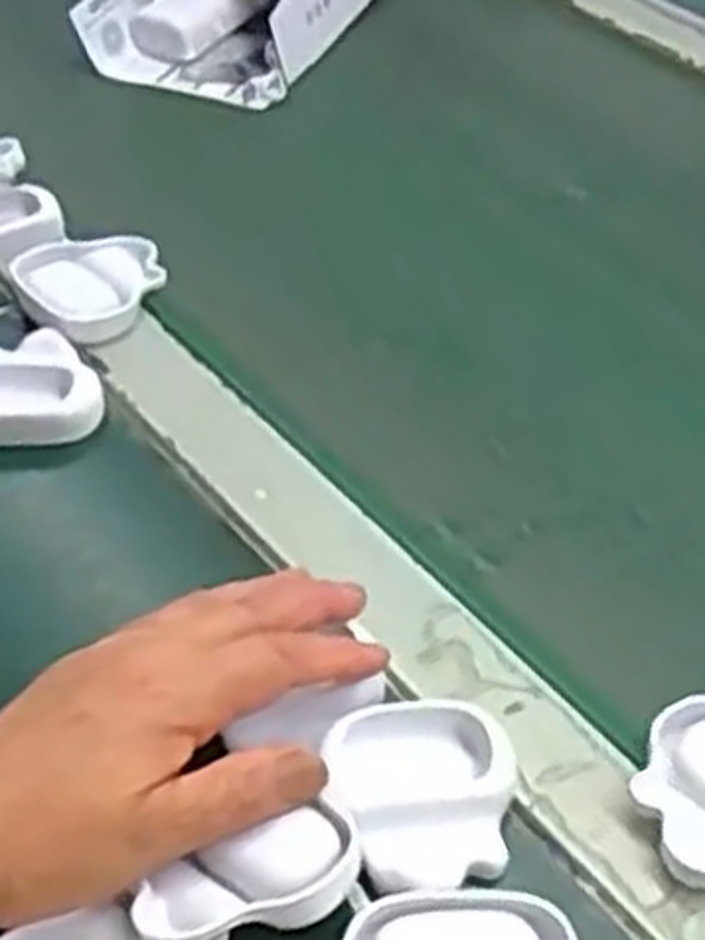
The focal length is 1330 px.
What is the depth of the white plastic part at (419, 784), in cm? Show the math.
Edges: (326, 791), (514, 791)
Real size ≈ 5.7 cm
Size in the image = 514 - 326 = 188 px
Depth = focal length · real size / size in the image = 1330 · 5.7 / 188 = 40.3 cm
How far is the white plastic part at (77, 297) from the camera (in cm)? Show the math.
Edges: (6, 276), (167, 276)
Real size ≈ 7.2 cm
Size in the image = 167 - 6 = 161 px
Depth = focal length · real size / size in the image = 1330 · 7.2 / 161 = 59.5 cm
